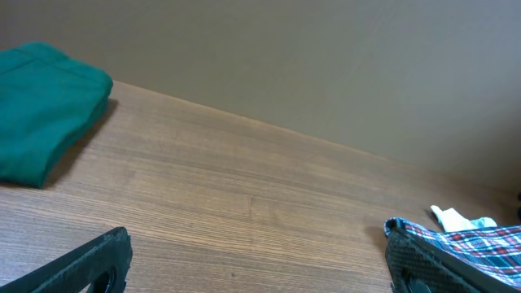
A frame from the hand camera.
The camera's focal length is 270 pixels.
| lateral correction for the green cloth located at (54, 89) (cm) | left: 29 |
